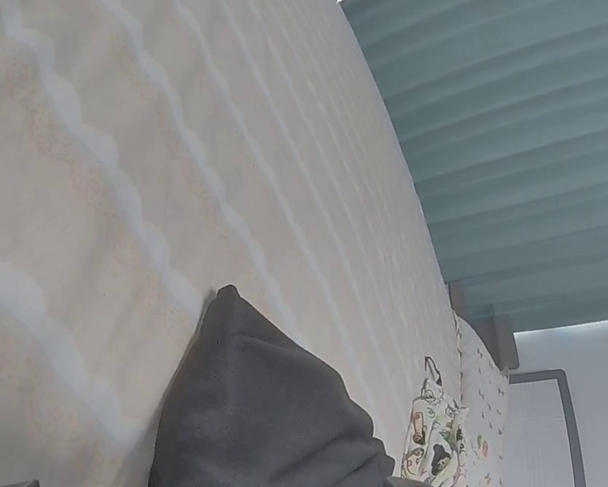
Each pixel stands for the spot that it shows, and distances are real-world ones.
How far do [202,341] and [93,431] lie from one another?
0.237ft

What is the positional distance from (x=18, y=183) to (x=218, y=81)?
197mm

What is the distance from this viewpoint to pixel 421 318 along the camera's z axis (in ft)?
2.685

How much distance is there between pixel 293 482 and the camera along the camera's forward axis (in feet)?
0.607

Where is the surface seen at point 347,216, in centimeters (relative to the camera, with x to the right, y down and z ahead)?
(5.4, -3.3, 48.3)

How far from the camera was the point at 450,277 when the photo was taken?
1.872 meters

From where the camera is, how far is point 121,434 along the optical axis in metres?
0.131

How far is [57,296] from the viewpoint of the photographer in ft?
0.406

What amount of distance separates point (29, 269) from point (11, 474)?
75 millimetres

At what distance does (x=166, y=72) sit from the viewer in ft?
0.739

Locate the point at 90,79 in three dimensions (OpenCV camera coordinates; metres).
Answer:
(-0.102, -0.087, 0.166)

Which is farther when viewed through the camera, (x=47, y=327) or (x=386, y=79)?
(x=386, y=79)

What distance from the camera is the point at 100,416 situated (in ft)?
0.412

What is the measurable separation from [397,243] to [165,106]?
605 mm

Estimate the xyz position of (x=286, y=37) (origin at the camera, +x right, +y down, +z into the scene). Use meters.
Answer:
(-0.013, -0.267, 0.473)

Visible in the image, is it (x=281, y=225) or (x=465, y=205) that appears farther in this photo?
(x=465, y=205)

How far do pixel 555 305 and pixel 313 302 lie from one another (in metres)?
1.926

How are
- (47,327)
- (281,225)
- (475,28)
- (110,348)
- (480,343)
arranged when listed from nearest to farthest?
(47,327) < (110,348) < (281,225) < (475,28) < (480,343)

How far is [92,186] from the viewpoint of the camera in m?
0.153

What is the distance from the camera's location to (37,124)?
0.133m

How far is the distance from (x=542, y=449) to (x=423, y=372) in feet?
3.290

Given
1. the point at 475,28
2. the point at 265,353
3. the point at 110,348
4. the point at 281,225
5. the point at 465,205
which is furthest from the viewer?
the point at 465,205

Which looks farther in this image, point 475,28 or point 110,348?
point 475,28
